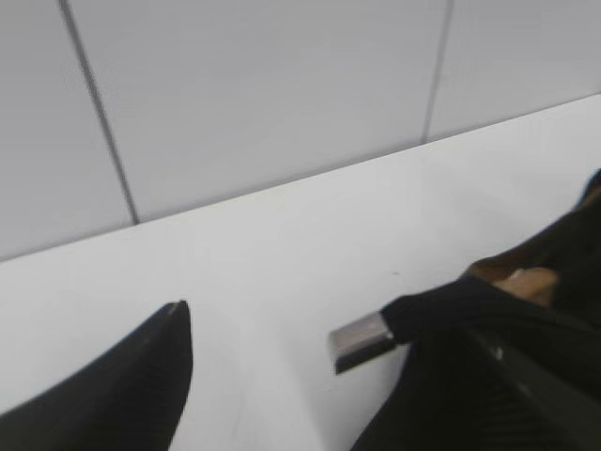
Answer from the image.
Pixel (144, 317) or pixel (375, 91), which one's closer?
pixel (144, 317)
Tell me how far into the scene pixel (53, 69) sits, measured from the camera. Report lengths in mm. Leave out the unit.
380
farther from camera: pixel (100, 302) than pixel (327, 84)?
No.
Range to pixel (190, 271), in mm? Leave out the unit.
458
